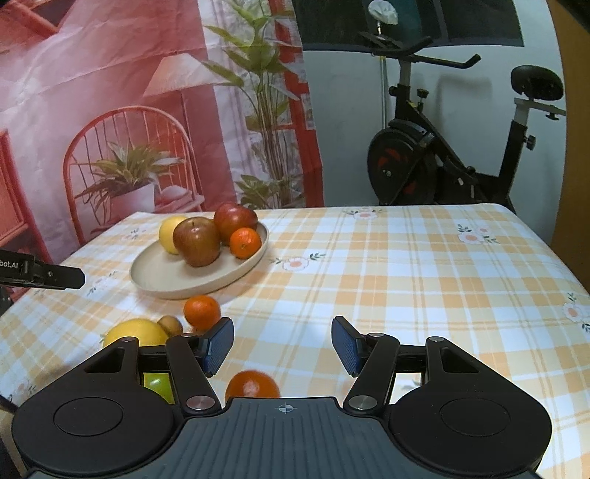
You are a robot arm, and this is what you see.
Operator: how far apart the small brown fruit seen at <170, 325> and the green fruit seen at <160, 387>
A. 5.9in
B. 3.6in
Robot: B
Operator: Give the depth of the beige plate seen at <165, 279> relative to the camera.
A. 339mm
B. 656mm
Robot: A
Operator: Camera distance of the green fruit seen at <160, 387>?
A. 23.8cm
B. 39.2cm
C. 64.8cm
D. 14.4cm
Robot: D
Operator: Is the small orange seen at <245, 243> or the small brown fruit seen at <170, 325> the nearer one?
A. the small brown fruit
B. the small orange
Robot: A
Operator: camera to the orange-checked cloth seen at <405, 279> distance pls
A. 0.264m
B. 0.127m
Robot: A
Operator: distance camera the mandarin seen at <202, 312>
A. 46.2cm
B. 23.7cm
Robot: B
